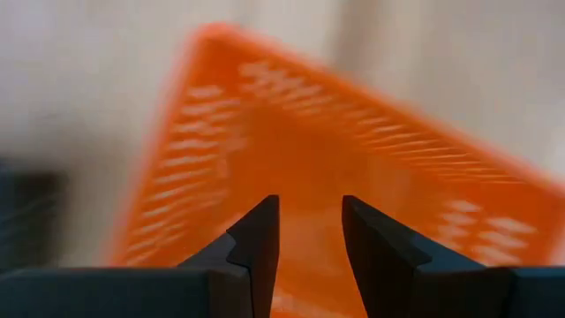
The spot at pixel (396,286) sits 2.5 inches from the camera.
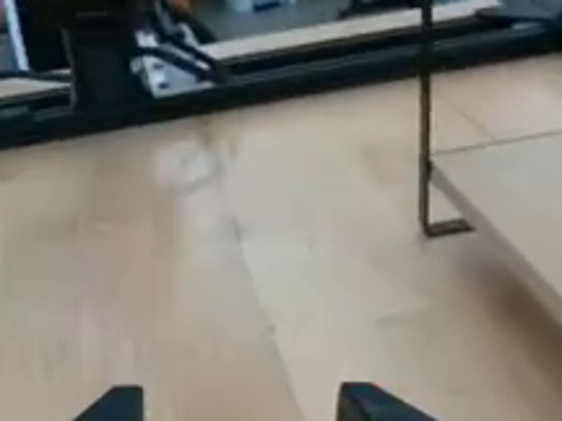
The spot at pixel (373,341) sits 15.3 inches from the camera.
